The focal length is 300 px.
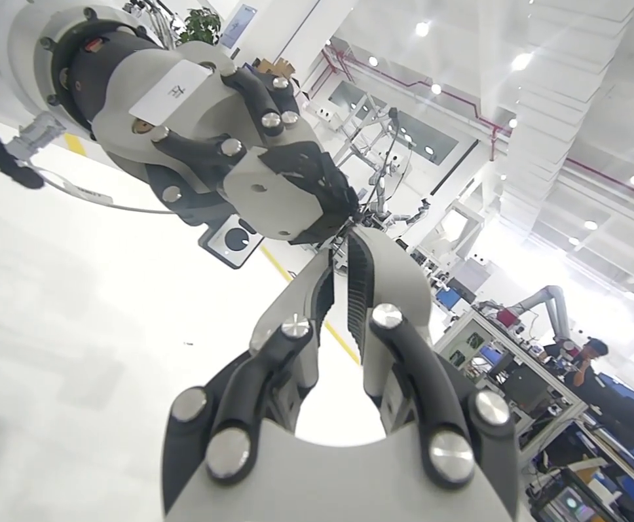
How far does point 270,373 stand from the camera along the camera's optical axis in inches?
2.95

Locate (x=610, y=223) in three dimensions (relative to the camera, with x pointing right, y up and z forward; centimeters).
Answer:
(595.1, 76.8, 535.1)

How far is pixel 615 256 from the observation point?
18.522ft

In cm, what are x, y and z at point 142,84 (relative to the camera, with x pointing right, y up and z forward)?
(-8.5, 8.8, 14.9)

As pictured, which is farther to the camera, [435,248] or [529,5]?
[435,248]

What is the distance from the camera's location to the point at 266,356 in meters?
0.078

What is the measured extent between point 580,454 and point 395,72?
7.678 m

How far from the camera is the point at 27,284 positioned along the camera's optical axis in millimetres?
328

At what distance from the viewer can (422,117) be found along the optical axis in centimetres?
688.3

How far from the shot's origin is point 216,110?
0.466 ft

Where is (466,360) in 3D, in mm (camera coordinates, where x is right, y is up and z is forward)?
(1675, -1104, 3152)

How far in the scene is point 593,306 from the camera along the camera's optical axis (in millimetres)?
5826

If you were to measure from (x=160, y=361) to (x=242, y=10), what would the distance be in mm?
5748

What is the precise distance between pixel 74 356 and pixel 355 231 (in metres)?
0.317

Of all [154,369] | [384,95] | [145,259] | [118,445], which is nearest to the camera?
[118,445]

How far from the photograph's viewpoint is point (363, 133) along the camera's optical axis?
468.8 centimetres

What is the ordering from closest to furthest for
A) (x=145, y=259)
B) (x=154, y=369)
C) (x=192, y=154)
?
(x=192, y=154)
(x=154, y=369)
(x=145, y=259)

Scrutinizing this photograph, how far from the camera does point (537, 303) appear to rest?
10.332ft

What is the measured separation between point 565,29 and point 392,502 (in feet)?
17.710

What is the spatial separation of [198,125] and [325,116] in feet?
23.704

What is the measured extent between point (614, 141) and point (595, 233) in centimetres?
234.2

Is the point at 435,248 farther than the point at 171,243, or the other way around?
the point at 435,248
